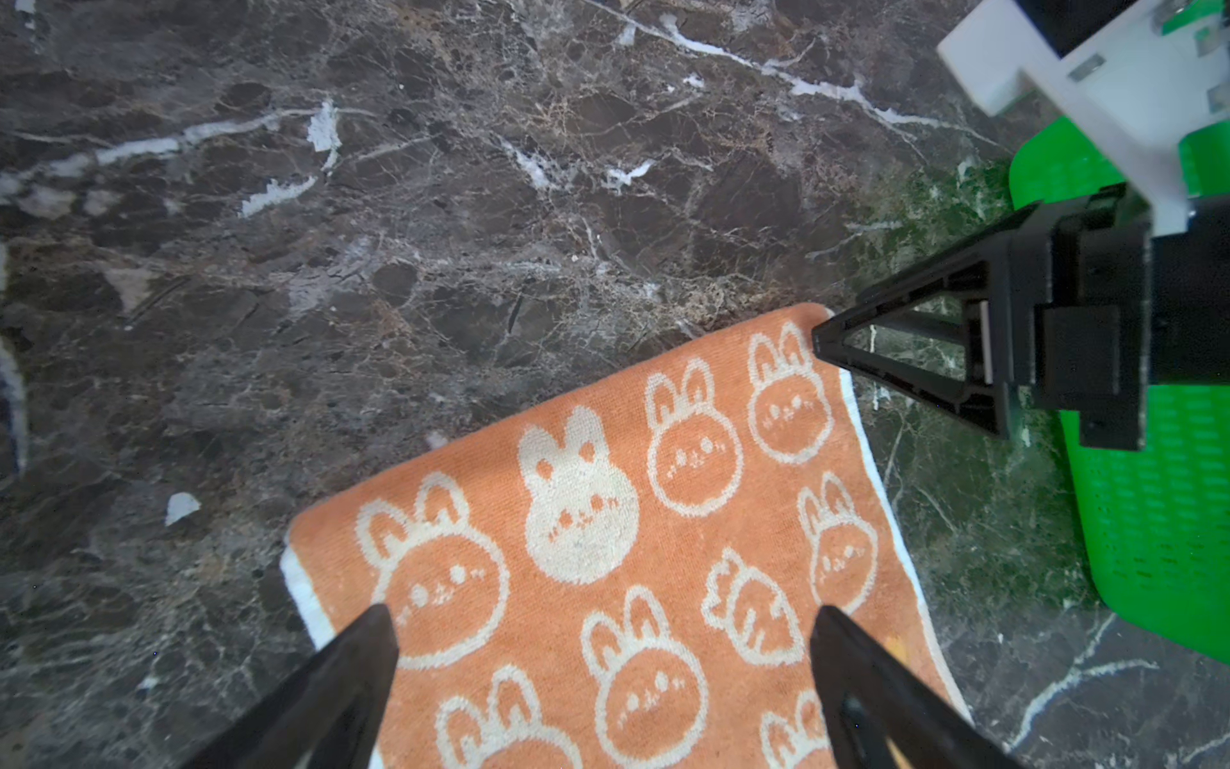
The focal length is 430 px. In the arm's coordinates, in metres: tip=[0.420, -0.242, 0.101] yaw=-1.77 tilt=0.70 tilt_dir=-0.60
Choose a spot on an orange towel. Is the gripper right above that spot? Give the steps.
Orange towel: at (604, 559)
Going straight down, the gripper lands at: (529, 555)
Gap right in the picture ≈ 0.032 m
Gap up in the picture ≈ -0.004 m
Picture right, in the arm's axes = (cos(yaw), sin(yaw)) = (cos(-1.77), sin(-1.77)) = (-0.198, -0.980)
Picture up, in the arm's axes = (-sin(yaw), cos(yaw)) = (0.980, -0.198)
Move = gap right * picture right + gap up * picture up = 0.032 * (-0.198, -0.980) + (-0.004) * (0.980, -0.198) = (-0.010, -0.031) m
Target = tip + move = (0.420, -0.242) + (-0.010, -0.031) = (0.410, -0.273) m
Distance to move = sqrt((-0.010)^2 + (-0.031)^2) = 0.033 m
Lined up (within 0.02 m)? 0.033 >= 0.02, so no
